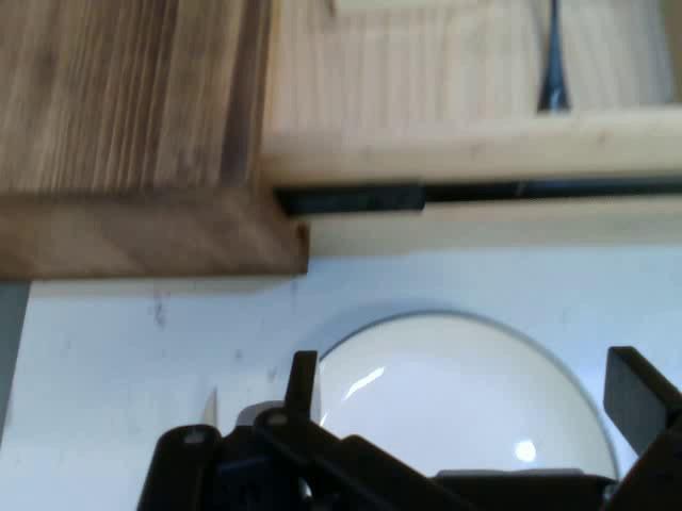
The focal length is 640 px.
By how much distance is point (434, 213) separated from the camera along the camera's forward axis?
0.41 metres

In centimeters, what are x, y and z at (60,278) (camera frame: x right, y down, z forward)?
(-19.9, 1.7, 46.0)

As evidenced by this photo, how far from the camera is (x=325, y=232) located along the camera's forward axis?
449mm

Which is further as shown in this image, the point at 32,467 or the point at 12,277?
the point at 12,277

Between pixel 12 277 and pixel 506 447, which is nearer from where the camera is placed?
pixel 506 447

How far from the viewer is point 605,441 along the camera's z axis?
1.198 feet

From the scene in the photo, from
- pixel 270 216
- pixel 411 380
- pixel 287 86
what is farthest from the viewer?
pixel 287 86

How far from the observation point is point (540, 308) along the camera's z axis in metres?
0.40

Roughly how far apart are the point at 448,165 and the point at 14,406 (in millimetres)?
329

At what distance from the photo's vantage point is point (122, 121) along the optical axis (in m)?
0.34

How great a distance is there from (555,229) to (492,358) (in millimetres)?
98

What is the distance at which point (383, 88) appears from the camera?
18.00 inches

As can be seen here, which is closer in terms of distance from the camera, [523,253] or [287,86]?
[523,253]

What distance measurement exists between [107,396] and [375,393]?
7.10 inches

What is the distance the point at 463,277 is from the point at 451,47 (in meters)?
0.17

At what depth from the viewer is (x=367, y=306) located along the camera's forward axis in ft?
1.39

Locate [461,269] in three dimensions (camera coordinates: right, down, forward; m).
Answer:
(0.079, 0.010, 0.422)

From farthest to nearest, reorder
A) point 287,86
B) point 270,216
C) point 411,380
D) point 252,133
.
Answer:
point 287,86 > point 411,380 > point 270,216 > point 252,133

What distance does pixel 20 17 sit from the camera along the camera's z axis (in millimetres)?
382

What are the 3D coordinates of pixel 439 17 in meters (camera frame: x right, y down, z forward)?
(0.071, -0.172, 0.470)

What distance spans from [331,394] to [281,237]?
0.327 feet

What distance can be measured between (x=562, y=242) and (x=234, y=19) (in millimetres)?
243

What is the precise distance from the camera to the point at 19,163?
0.34 metres
